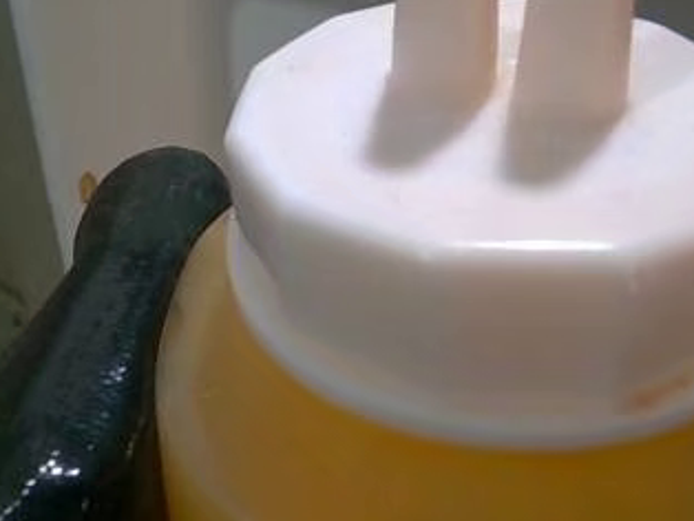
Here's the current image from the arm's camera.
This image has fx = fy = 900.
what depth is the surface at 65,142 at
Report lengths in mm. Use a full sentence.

The distance from the camera to the surface at 65,142 comes out to 345mm.

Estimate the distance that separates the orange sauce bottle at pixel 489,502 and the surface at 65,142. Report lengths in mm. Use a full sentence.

As the crow flies, the orange sauce bottle at pixel 489,502 to the surface at 65,142 is 316mm.

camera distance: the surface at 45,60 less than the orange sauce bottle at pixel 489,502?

No

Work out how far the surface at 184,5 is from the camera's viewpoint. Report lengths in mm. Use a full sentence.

The estimated depth of the surface at 184,5 from the camera is 360mm.

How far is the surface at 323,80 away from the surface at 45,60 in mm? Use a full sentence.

Going straight from the surface at 323,80 to the surface at 45,60 covers 283mm.

